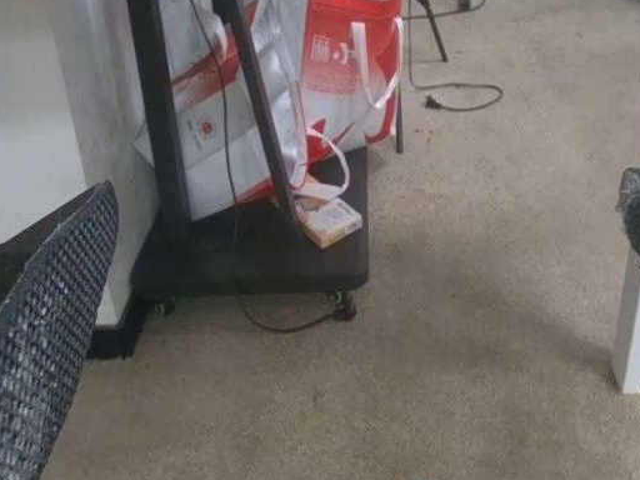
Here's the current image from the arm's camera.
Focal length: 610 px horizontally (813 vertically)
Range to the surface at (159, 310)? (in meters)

From the lens, the surface at (159, 310) is about 1.105 m away.

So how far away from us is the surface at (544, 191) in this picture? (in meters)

From where the picture was taken, the surface at (544, 191) is about 1.303 m away.

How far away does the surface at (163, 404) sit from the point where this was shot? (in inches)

The distance between the lens and the surface at (163, 404) is 38.0 in.

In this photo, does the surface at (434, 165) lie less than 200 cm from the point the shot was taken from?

yes

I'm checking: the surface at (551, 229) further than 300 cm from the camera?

no

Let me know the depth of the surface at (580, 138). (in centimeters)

Measured from the camera, the surface at (580, 138) is 145.9 cm away.

